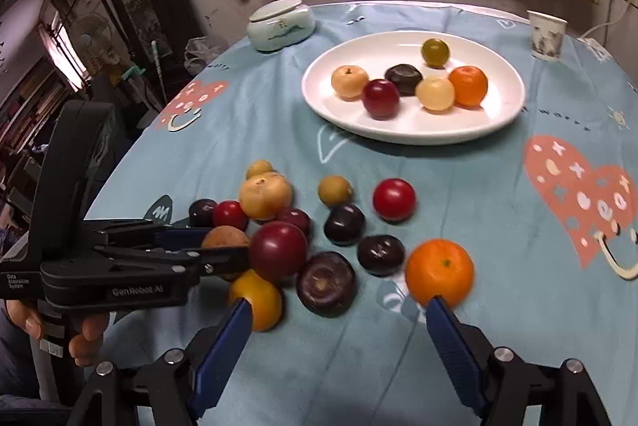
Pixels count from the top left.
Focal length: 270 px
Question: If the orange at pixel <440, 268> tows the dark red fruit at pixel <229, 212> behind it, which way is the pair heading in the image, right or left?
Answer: Right.

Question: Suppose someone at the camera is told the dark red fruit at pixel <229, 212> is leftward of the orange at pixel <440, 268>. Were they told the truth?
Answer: Yes.

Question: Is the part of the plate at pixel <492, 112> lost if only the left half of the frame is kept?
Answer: Yes.

